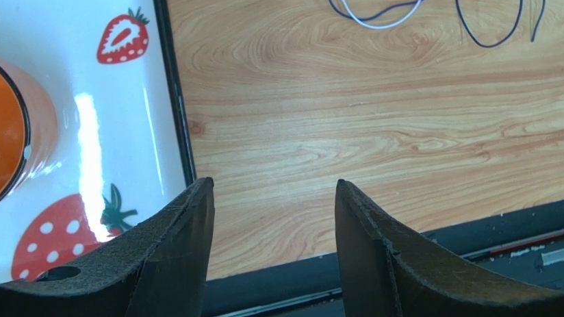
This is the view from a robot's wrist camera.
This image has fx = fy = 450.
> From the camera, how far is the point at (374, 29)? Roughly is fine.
36 centimetres.
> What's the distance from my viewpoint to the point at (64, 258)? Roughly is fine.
I'd say 30 centimetres.
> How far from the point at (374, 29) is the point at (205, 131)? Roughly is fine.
About 16 centimetres.
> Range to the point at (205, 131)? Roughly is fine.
I'd say 33 centimetres.
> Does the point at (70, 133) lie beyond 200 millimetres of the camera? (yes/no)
yes
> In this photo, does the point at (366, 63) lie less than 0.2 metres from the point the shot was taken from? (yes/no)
no
